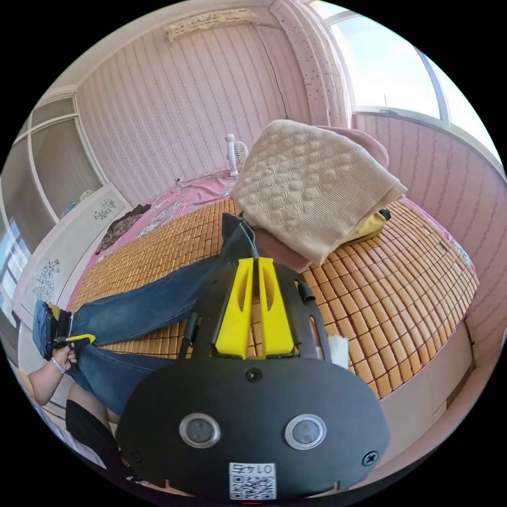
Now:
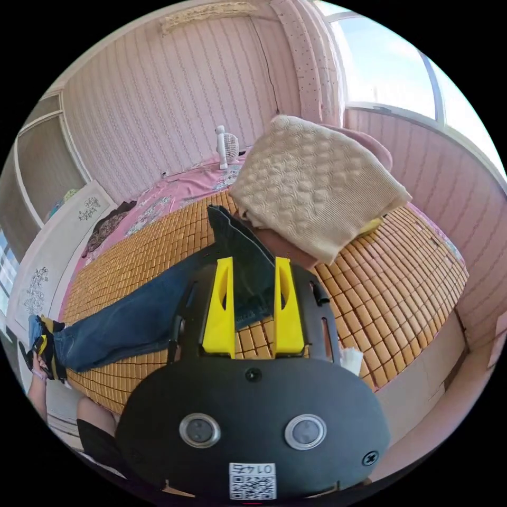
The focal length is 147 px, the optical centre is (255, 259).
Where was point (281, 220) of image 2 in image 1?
[272, 219]
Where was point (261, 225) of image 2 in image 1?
[255, 225]
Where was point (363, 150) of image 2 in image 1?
[353, 145]
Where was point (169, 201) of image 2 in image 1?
[180, 205]
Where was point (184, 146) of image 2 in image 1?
[198, 153]
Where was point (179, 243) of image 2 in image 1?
[185, 244]
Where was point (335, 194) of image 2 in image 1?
[324, 191]
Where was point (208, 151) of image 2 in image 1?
[221, 159]
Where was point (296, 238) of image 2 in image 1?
[285, 237]
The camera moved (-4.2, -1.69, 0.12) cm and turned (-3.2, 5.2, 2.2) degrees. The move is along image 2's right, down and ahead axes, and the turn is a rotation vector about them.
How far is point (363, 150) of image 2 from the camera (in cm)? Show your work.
In image 1: (353, 145)
Lens distortion: too large to triangulate
Depth by eye ≈ 16.5 cm
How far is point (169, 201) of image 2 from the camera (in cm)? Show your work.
In image 1: (180, 205)
Lens distortion: too large to triangulate
Depth by eye ≈ 83.7 cm
